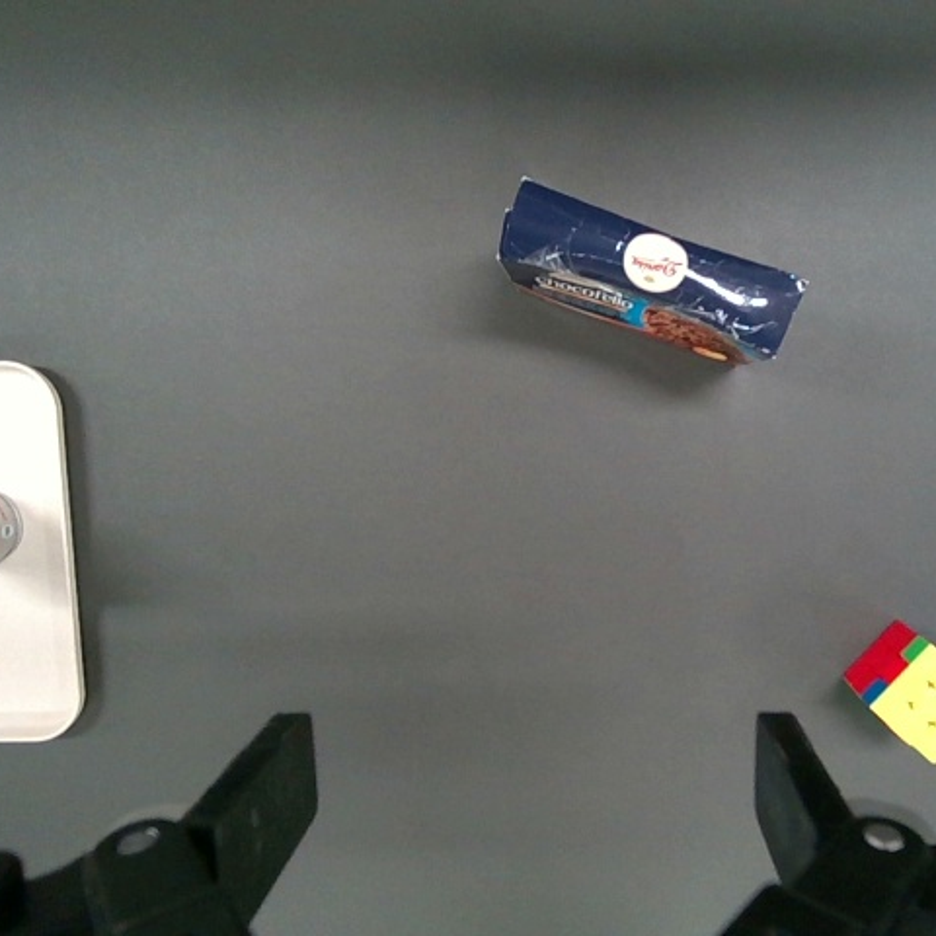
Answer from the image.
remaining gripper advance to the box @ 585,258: 24.3 cm
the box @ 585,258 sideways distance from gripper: right 1.4 cm
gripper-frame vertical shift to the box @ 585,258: up 13.0 cm
